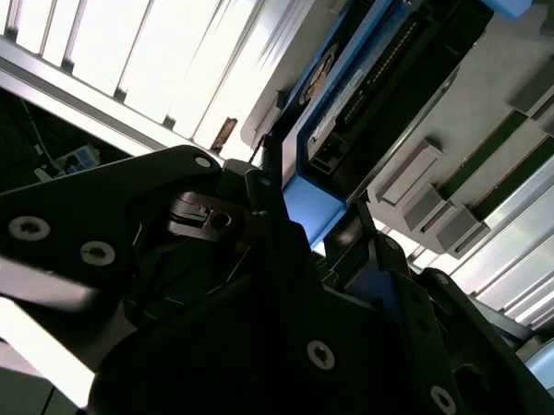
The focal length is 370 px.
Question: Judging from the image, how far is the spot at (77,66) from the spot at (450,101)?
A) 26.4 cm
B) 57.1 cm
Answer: A) 26.4 cm

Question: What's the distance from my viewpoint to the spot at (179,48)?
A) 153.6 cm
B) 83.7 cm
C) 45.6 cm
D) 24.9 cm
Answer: D) 24.9 cm

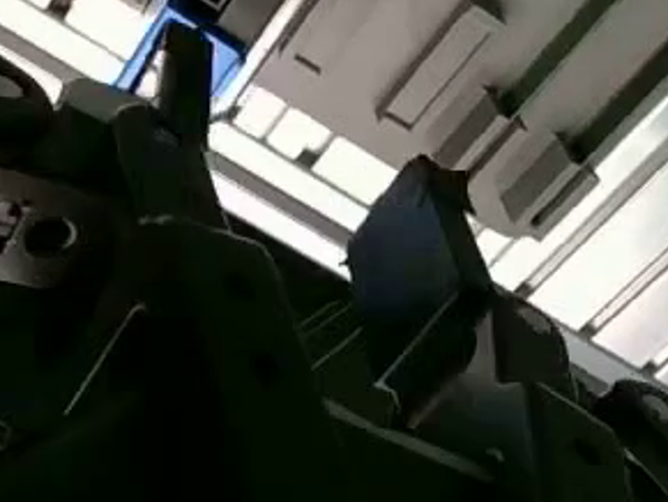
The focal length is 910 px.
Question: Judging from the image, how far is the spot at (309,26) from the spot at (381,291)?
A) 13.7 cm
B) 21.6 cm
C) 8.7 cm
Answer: B) 21.6 cm

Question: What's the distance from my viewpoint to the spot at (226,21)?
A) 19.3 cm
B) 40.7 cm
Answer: A) 19.3 cm

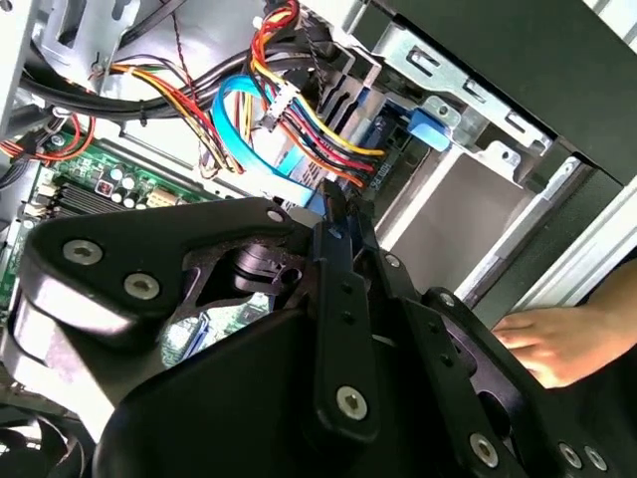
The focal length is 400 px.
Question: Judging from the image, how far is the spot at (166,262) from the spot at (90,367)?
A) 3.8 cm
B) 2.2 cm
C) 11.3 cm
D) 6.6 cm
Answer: B) 2.2 cm

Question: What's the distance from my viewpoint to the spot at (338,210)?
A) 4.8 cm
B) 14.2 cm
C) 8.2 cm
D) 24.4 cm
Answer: B) 14.2 cm

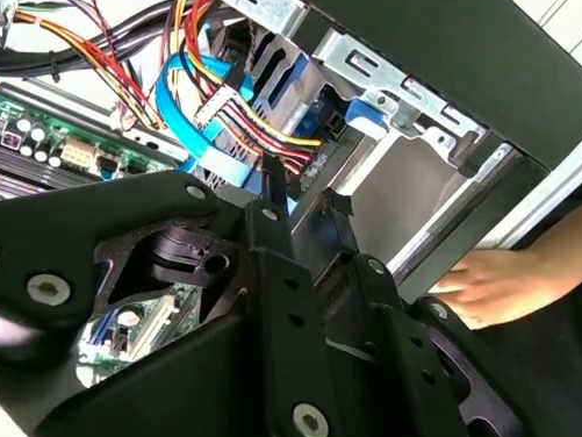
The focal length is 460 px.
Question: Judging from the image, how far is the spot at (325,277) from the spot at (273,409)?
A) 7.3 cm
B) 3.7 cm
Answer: A) 7.3 cm

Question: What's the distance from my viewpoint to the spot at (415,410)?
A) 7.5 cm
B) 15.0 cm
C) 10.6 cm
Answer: A) 7.5 cm

